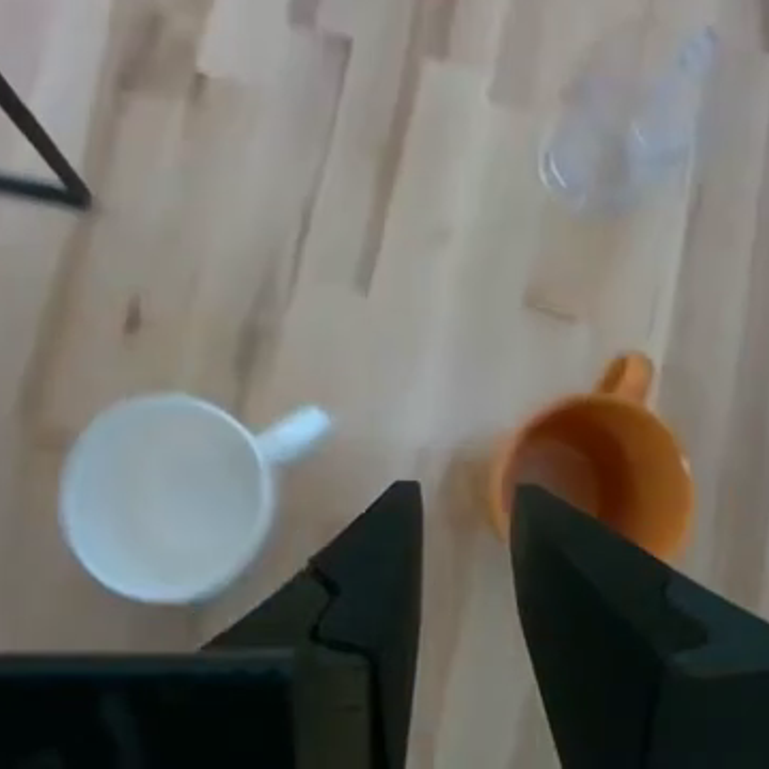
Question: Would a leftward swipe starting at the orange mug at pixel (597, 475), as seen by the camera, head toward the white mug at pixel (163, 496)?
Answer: Yes

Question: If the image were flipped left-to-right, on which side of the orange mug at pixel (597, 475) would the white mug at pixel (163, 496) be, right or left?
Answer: Right

